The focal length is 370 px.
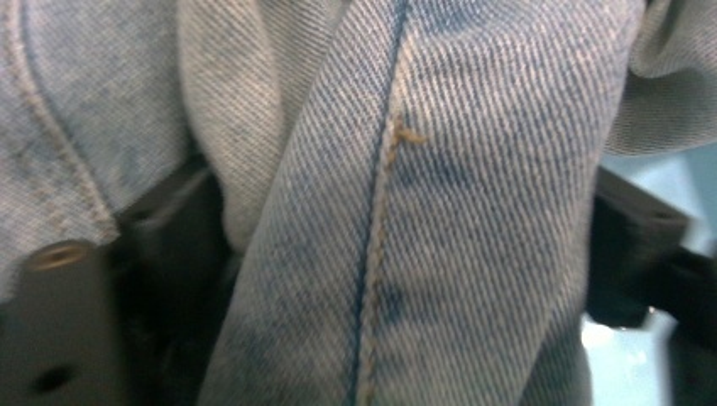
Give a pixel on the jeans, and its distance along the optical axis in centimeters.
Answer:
(423, 220), 6.4 centimeters

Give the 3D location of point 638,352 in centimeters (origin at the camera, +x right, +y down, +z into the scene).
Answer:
(10.0, 5.4, 13.1)

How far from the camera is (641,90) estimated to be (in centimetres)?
10.3

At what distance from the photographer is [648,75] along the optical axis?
0.317ft

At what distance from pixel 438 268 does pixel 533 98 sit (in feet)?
0.107

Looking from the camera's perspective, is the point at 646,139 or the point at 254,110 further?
the point at 646,139

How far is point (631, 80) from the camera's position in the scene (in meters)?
0.105

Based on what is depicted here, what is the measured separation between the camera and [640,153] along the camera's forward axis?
112 millimetres

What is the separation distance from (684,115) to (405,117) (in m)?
0.087

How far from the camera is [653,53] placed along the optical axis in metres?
0.093

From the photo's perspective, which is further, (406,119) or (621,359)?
(621,359)

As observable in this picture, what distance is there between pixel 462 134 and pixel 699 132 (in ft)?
0.268

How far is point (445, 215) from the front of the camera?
63mm

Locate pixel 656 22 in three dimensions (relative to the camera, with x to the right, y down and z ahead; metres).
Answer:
(0.074, -0.045, 0.091)

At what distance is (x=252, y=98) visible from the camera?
7.4cm

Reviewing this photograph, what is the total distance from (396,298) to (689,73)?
93 millimetres

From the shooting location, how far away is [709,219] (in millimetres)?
130

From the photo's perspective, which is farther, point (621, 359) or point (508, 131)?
point (621, 359)
